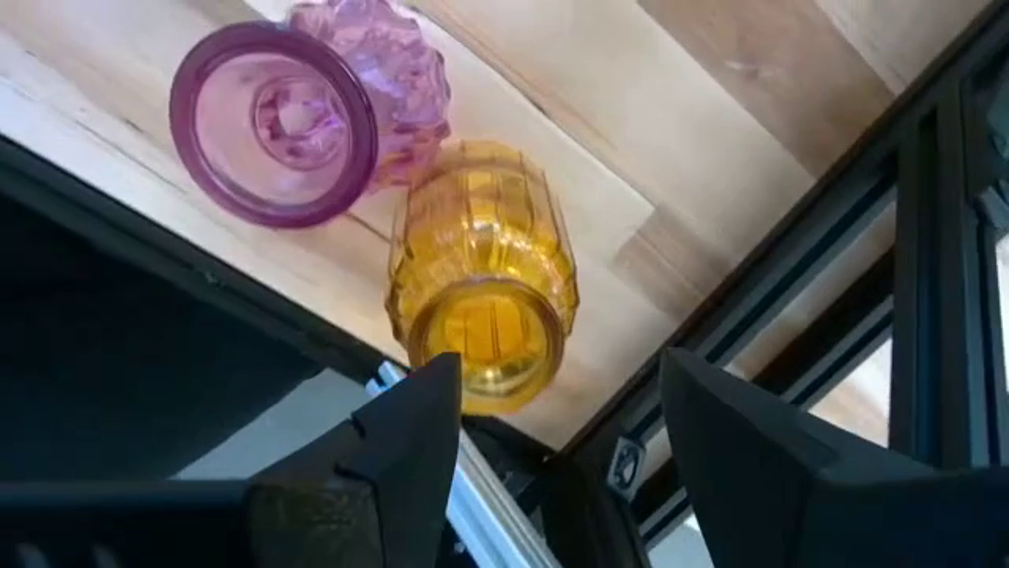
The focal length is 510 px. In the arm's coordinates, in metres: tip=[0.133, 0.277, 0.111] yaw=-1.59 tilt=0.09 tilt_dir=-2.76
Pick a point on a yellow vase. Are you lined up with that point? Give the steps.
Yellow vase: pixel (480, 270)
Spot straight below the gripper: (555, 325)
Gap right in the picture: about -0.018 m
Gap up in the picture: about 0.015 m
Picture right, in the arm's axes = (cos(yaw), sin(yaw)) = (cos(-1.59), sin(-1.59)) = (-0.019, -1.000)
Picture up, in the arm's axes = (-sin(yaw), cos(yaw)) = (1.000, -0.019)
Move = gap right * picture right + gap up * picture up = -0.018 * (-0.019, -1.000) + 0.015 * (1.000, -0.019) = (0.015, 0.018) m
Target = tip + move = (0.133, 0.277) + (0.015, 0.018) = (0.148, 0.295) m
Distance to move = sqrt(0.015^2 + 0.018^2) = 0.023 m
Lined up (within 0.02 m)? 0.023 >= 0.02, so no
